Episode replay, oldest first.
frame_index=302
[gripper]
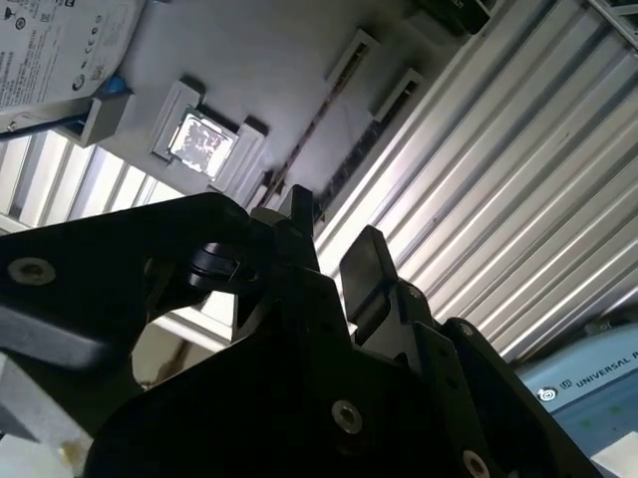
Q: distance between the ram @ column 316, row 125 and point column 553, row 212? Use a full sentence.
distance from the ram @ column 316, row 125 to point column 553, row 212 is roughly 19.0 centimeters

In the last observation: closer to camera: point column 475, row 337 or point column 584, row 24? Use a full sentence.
In the comparison between point column 475, row 337 and point column 584, row 24, the closer to the camera is point column 475, row 337.

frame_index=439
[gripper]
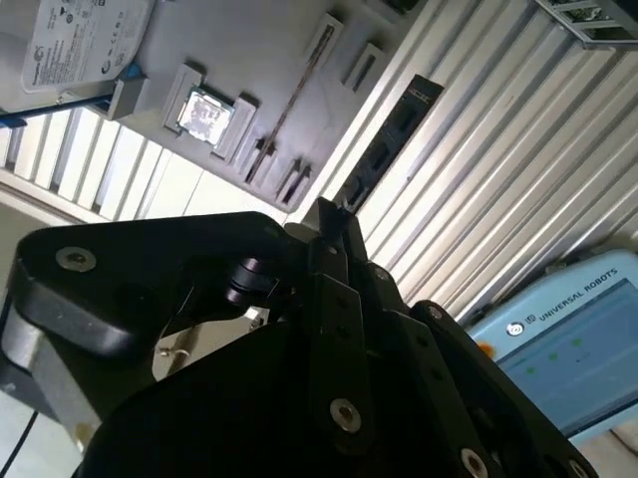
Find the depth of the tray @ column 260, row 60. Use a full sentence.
From the viewpoint of this photo, the tray @ column 260, row 60 is 30.2 centimeters away.

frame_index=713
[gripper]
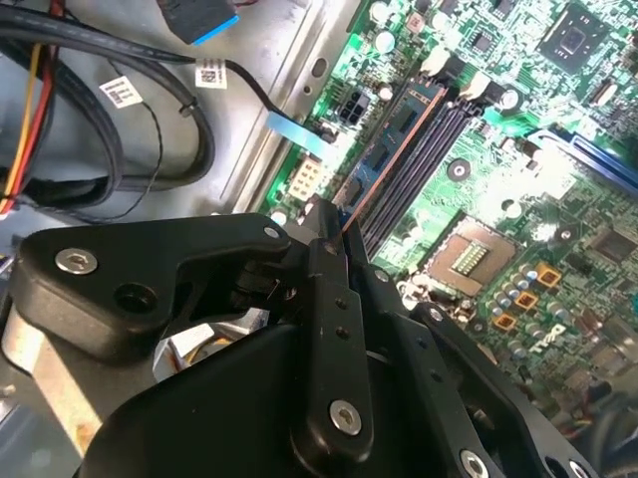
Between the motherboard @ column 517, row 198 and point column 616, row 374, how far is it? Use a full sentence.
The real-world distance between point column 616, row 374 and the motherboard @ column 517, row 198 is approximately 13.7 centimeters.

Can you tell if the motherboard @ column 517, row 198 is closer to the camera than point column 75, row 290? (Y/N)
N

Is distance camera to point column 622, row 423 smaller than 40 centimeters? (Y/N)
Y

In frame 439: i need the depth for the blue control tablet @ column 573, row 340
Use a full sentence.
The estimated depth of the blue control tablet @ column 573, row 340 from the camera is 39.2 centimeters.

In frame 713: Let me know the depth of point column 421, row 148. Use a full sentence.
The distance between the lens and point column 421, row 148 is 19.0 centimeters.

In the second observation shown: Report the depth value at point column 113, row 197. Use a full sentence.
Relative to the camera, point column 113, row 197 sits at a depth of 36.7 centimeters.

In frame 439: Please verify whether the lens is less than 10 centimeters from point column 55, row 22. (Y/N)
N

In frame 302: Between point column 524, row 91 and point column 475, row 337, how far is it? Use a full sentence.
The real-world distance between point column 475, row 337 and point column 524, row 91 is approximately 21.2 centimeters.

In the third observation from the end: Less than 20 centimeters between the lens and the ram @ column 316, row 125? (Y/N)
N

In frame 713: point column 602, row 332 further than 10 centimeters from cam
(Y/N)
Y

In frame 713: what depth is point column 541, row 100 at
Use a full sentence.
Looking through the camera, point column 541, row 100 is about 18.3 centimeters away.

